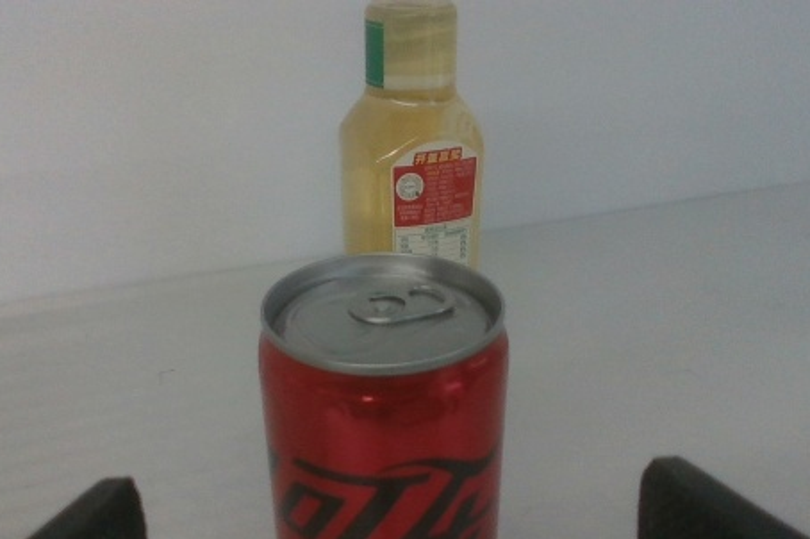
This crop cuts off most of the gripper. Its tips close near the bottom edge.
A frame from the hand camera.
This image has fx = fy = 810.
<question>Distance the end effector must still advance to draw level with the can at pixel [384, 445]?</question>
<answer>4.4 cm in the pointing direction.</answer>
